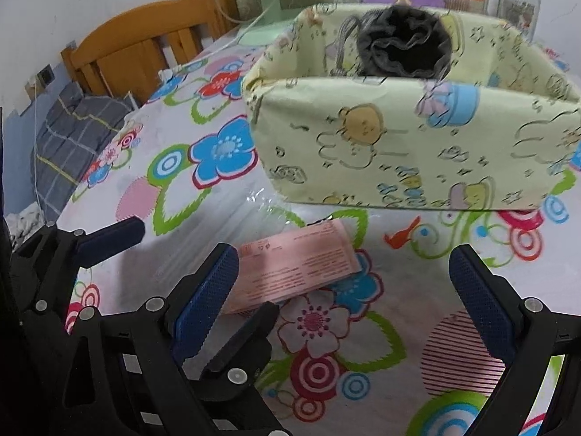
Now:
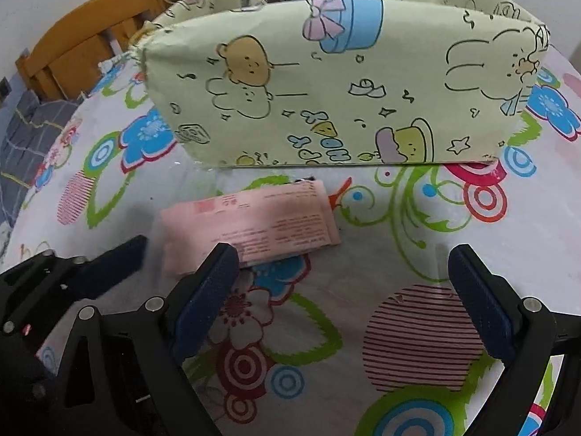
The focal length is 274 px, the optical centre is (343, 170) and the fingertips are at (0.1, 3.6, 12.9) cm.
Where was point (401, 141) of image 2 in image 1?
[469, 193]
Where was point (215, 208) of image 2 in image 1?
[305, 237]
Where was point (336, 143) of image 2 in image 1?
[417, 192]
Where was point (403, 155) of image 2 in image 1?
[468, 203]
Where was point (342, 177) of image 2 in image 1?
[412, 216]
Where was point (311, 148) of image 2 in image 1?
[395, 194]
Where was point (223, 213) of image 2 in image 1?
[311, 242]
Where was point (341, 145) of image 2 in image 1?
[421, 194]
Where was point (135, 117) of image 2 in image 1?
[205, 133]
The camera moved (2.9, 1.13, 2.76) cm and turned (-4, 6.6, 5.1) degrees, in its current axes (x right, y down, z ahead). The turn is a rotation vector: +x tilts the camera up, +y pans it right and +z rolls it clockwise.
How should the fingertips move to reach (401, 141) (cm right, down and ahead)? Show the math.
In image 1: (469, 193)
Lens distortion: too large to triangulate
Estimated depth ≈ 13.6 cm
Right of the camera = (x - centre x) * depth / focal length = (401 - 343) * 13.6 / 274 = 2.9 cm
Down from the camera = (y - centre y) * depth / focal length = (141 - 170) * 13.6 / 274 = -1.4 cm
Offset = (right, down, depth) - fingertips = (2.9, -1.4, 13.6) - (0.1, 3.6, 12.9) = (2.8, -5.0, 0.7) cm
Between the fingers? no
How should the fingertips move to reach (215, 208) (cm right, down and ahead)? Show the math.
In image 1: (305, 237)
Lens distortion: too large to triangulate
Estimated depth ≈ 13.9 cm
Right of the camera ≈ -7.1 cm
Down from the camera ≈ 2.1 cm
Offset = (right, down, depth) - fingertips = (-7.1, 2.1, 13.9) - (0.1, 3.6, 12.9) = (-7.2, -1.5, 1.0) cm
Between the fingers? no
